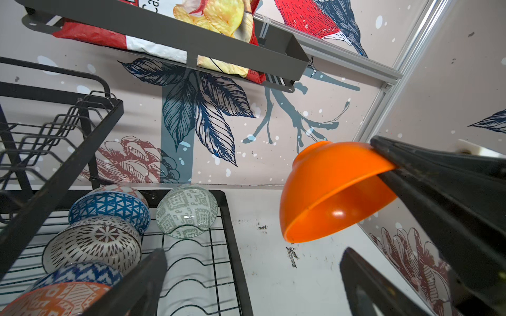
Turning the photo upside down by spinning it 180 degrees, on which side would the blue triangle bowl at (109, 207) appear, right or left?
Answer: right
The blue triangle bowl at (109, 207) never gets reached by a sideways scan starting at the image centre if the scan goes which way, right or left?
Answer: right
